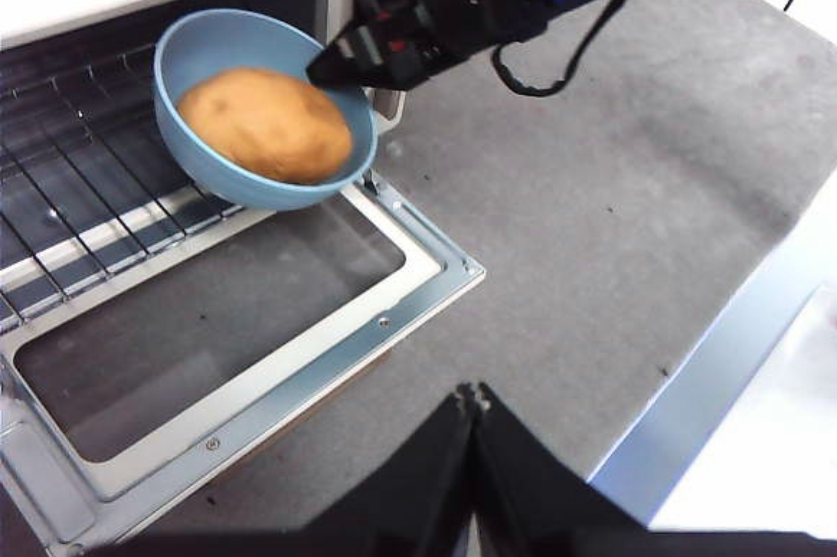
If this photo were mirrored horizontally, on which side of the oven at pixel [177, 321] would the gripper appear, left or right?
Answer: left
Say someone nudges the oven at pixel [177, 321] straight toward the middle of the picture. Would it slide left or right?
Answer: right
